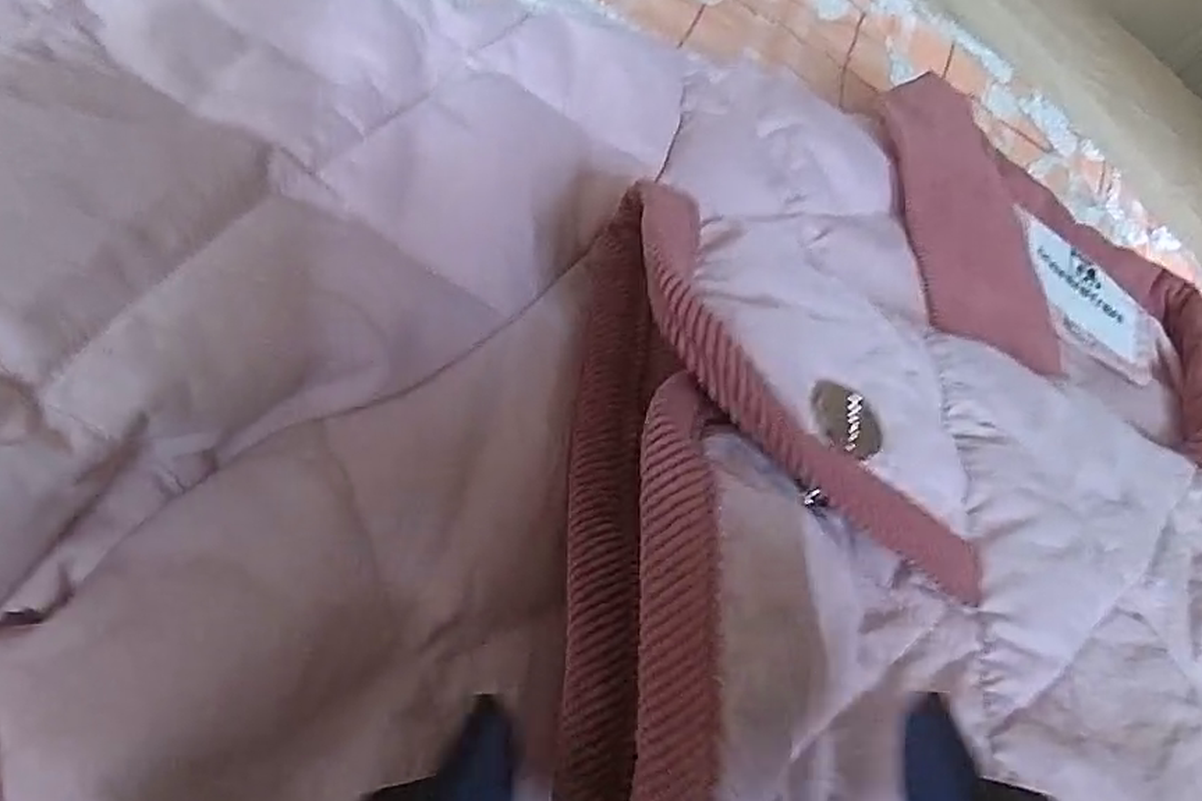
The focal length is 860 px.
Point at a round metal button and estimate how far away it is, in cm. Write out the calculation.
Pixel: (846, 421)
Opposite edges: (826, 381), (868, 458)
Apparent size = √((868 − 826)² + (458 − 381)²) = 88 px
Real size ≈ 1.6 cm
Distance = focal length × real size ÷ apparent size = 860 × 1.6 ÷ 88 = 15.6 cm
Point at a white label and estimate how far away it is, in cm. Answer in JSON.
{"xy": [1091, 286], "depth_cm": 33.8}
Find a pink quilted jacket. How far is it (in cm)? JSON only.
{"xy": [176, 403], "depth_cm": 10.6}
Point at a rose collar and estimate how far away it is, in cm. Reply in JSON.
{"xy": [968, 236], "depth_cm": 26.6}
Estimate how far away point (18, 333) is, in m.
0.09
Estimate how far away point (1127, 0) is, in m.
2.00
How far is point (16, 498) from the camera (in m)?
0.08
